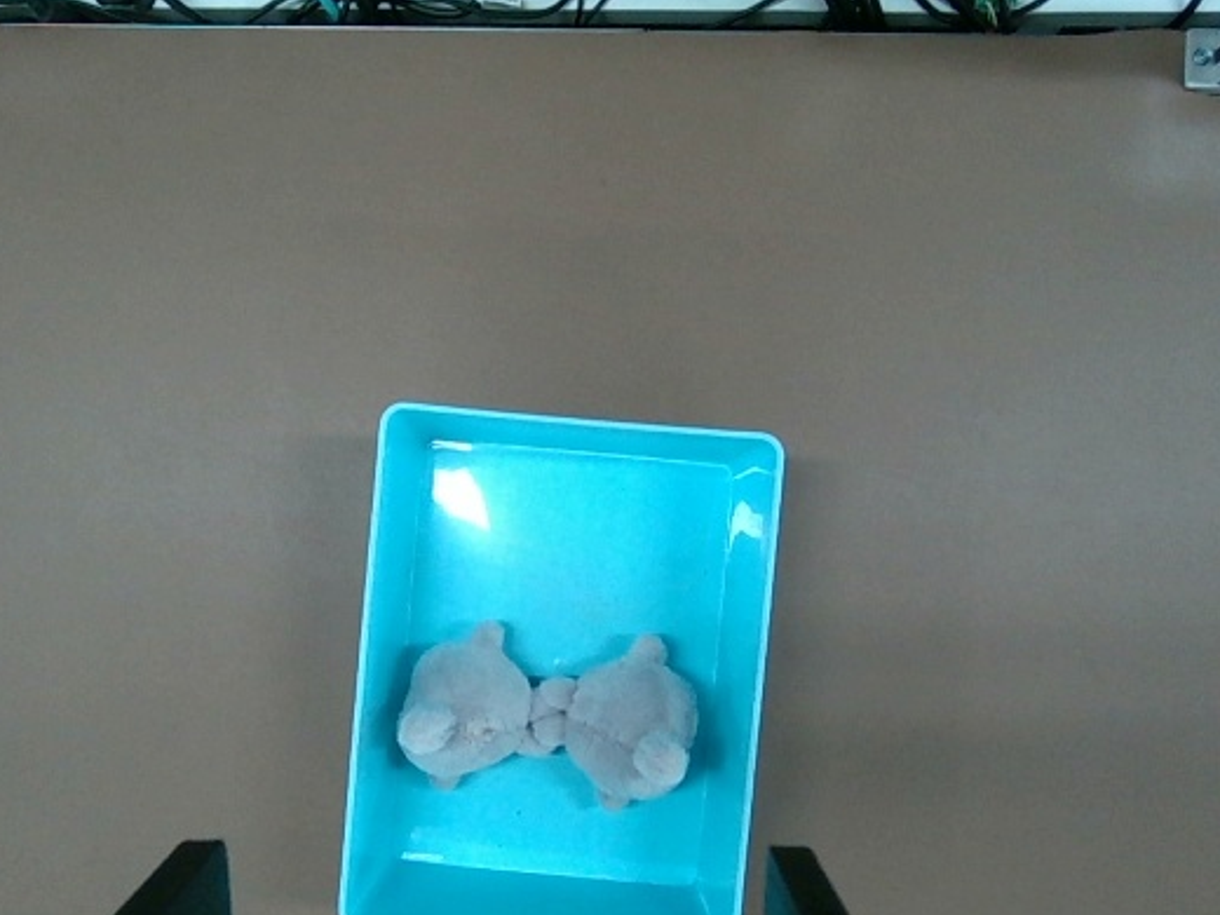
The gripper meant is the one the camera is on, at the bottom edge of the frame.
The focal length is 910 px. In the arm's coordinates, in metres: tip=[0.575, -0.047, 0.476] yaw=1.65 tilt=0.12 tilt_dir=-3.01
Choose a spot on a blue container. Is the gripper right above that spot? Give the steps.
Blue container: at (367, 688)
Spot straight below the gripper: (545, 660)
Offset right in the picture ≈ -0.107 m
Offset up in the picture ≈ -0.008 m
Picture right, in the arm's axes = (cos(yaw), sin(yaw)) = (cos(1.65), sin(1.65)) = (-0.079, 0.997)
Picture up, in the arm's axes = (-sin(yaw), cos(yaw)) = (-0.997, -0.079)
Move = offset right × picture right + offset up × picture up = -0.107 × (-0.079, 0.997) + (-0.008) × (-0.997, -0.079) = (0.016, -0.106) m
New position = tip + move = (0.575, -0.047) + (0.016, -0.106) = (0.591, -0.153) m
Length of the move = √(0.016² + (-0.106)²) = 0.107 m
Lined up (within 0.02 m)? 0.107 ≥ 0.02, so no
